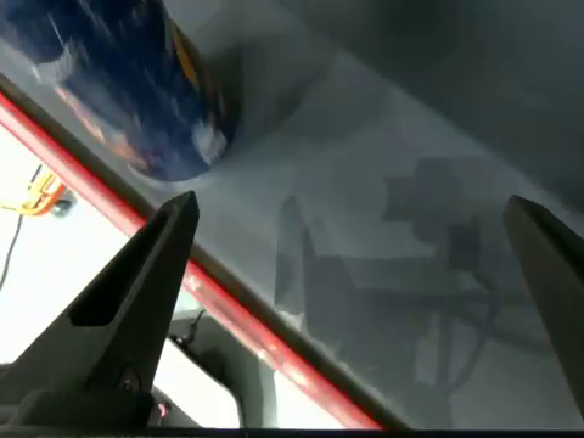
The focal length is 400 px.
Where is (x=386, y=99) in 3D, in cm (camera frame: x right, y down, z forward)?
(5.8, -7.4, 24.1)

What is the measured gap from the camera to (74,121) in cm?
24.8

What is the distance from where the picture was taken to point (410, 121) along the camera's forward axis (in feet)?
0.775

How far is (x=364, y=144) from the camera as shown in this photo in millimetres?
236

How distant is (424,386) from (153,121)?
0.187m

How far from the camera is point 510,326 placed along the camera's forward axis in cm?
20.3

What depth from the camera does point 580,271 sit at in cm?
8.6

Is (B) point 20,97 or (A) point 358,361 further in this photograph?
(B) point 20,97

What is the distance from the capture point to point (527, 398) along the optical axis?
194mm

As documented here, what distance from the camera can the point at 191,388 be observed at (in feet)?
3.144

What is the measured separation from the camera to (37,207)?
1.404 metres

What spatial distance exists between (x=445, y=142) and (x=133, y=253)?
0.194m

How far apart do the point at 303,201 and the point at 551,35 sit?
0.620 ft

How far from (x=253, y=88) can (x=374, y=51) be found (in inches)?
3.15

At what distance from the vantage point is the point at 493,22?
0.243 m

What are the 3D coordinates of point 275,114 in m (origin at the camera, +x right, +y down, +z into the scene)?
(-0.010, -0.064, 0.247)

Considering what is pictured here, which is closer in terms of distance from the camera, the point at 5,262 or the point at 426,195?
the point at 426,195

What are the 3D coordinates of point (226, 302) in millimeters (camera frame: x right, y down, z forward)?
(-35, 45, 220)

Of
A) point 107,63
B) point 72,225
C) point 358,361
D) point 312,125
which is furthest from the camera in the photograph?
point 72,225

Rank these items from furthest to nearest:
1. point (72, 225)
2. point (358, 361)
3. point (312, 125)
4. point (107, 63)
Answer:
1. point (72, 225)
2. point (312, 125)
3. point (358, 361)
4. point (107, 63)

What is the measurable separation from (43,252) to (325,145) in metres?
1.489

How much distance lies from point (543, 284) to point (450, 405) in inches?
5.04

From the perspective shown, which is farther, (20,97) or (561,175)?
(20,97)
